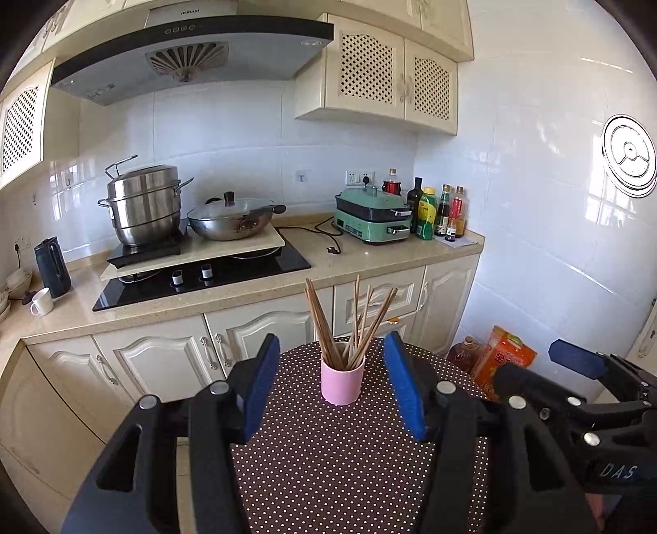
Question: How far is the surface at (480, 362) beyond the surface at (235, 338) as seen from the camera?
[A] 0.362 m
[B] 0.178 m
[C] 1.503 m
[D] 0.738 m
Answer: A

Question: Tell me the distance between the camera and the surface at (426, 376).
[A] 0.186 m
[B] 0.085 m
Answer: B

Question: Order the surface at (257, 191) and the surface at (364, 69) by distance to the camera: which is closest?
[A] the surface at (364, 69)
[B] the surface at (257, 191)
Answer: A

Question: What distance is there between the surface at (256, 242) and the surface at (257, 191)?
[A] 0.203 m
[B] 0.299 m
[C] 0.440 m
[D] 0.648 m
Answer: C

